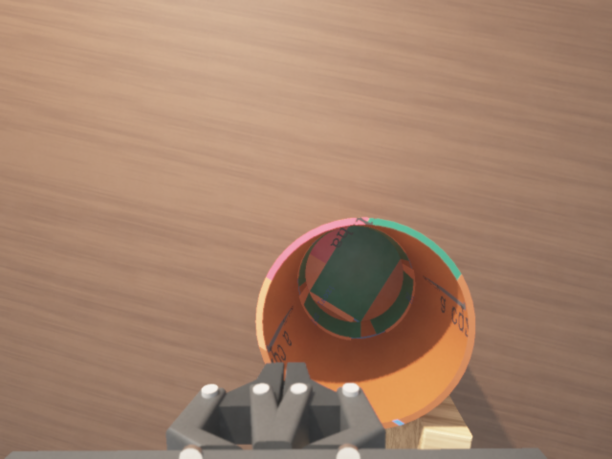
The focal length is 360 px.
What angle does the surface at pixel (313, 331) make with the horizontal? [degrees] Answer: 85
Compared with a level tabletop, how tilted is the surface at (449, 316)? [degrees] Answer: 87
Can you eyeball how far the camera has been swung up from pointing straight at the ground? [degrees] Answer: 7
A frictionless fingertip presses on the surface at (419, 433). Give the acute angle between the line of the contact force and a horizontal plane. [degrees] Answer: 1
